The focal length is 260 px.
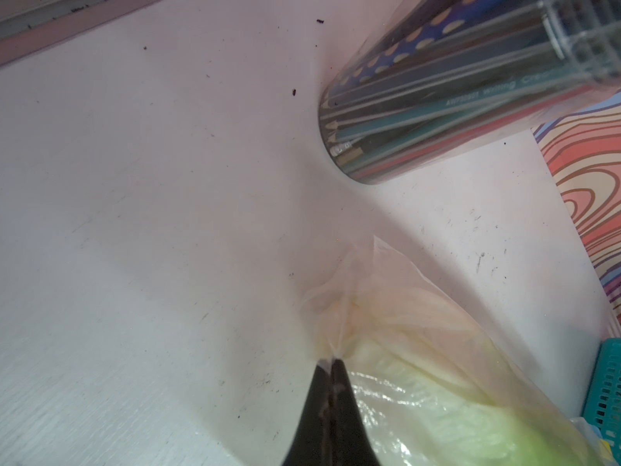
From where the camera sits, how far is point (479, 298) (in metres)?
0.259

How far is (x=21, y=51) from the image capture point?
130 millimetres

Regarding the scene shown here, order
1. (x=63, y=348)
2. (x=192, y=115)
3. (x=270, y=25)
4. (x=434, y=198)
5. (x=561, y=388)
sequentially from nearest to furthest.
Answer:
(x=63, y=348) → (x=192, y=115) → (x=270, y=25) → (x=434, y=198) → (x=561, y=388)

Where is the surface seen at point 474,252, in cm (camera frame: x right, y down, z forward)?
(17.0, 1.9, 26.0)

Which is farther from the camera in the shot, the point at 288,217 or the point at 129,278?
the point at 288,217

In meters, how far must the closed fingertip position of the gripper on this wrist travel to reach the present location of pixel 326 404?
0.024

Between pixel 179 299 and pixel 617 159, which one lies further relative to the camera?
pixel 617 159

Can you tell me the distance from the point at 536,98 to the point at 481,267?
20.9 centimetres

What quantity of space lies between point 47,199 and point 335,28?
8.31 inches

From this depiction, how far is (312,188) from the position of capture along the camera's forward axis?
0.186 meters

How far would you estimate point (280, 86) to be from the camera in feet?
0.593

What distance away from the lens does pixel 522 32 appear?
8.0 cm

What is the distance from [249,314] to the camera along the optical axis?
0.162m

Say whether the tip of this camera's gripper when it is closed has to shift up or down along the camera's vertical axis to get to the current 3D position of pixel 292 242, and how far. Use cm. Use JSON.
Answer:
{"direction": "up", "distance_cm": 4.3}

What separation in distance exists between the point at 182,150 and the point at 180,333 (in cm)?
9.5

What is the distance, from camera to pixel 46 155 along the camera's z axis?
130 mm

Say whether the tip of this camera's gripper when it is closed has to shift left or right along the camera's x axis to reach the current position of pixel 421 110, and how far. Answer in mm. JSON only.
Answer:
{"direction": "right", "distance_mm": 50}

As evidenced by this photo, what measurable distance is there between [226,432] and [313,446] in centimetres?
12.0

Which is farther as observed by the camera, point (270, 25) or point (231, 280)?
point (270, 25)

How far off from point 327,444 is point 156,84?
6.97 inches

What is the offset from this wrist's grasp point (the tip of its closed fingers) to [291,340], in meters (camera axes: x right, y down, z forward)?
(-0.018, 0.017, 0.077)

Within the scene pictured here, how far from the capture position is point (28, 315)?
123 mm

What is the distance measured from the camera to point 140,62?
148 millimetres

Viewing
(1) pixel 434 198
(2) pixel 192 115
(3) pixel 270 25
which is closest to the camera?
(2) pixel 192 115

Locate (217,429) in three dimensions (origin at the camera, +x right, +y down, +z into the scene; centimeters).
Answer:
(-5.2, 10.3, 15.1)

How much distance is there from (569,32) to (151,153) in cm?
18.1

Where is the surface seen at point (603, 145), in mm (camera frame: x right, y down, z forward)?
(390, -109, 319)
